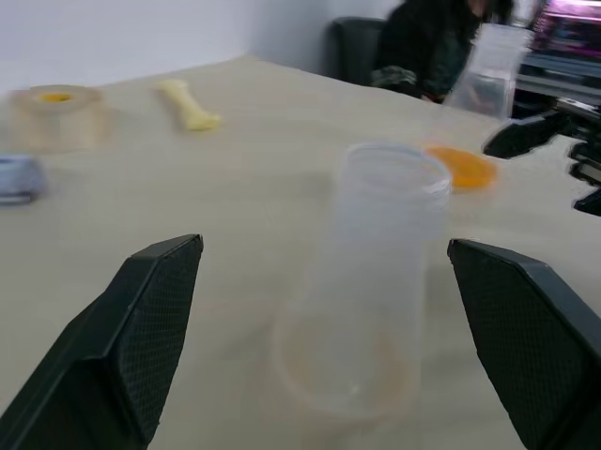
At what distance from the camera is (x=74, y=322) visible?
61 mm

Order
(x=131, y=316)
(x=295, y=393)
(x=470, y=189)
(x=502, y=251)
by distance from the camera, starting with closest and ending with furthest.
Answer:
(x=131, y=316) < (x=502, y=251) < (x=295, y=393) < (x=470, y=189)

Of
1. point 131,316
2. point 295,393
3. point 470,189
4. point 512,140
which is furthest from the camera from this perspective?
point 470,189

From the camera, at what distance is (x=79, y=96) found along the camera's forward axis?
1.424 ft

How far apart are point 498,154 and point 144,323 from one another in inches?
11.78

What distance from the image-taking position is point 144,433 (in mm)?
65

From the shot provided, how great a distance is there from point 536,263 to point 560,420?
0.093ft

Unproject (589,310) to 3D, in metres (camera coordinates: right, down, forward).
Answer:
(0.050, 0.015, 0.063)

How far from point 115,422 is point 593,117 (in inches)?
12.82

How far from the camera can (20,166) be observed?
0.320 m

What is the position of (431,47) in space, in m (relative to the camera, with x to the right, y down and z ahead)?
(0.345, -0.470, 0.959)

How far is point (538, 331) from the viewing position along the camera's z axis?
6.6 centimetres

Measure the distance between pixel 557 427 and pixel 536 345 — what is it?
0.044 ft

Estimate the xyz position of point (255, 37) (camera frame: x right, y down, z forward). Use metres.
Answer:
(-0.104, -0.454, 0.882)

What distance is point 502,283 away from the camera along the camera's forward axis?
7.7 cm

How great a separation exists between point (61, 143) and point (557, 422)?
0.498m

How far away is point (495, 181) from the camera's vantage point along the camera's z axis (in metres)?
0.427

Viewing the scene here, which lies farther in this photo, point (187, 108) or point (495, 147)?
point (187, 108)

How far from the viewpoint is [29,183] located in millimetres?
325

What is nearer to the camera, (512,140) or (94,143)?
(512,140)

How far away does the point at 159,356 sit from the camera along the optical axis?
0.071 metres
